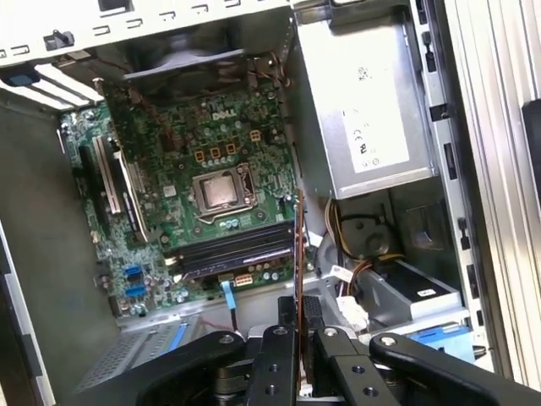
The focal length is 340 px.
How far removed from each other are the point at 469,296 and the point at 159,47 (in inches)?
11.51

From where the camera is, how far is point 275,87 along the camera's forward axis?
383 mm

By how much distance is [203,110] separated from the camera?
0.37 meters

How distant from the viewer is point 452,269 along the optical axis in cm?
26.3

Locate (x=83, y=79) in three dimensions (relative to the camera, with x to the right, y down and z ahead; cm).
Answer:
(-16.9, -11.4, 29.7)

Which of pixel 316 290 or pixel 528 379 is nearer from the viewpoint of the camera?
pixel 528 379

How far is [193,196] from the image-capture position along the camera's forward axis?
38.2cm

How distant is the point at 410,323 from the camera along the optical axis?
0.829ft

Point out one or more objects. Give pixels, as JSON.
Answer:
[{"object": "ram", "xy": [297, 245]}]

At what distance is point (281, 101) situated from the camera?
1.270 ft

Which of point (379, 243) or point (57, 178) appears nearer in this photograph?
point (57, 178)

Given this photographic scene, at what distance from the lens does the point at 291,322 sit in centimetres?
13.6

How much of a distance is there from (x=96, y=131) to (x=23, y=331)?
22.4 cm

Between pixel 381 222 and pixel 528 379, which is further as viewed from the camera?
pixel 381 222

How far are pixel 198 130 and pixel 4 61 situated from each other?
0.19 m

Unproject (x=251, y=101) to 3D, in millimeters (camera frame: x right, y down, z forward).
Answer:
(-22, -119, 381)

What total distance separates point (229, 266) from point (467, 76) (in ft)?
0.91

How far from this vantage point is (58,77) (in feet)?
0.93
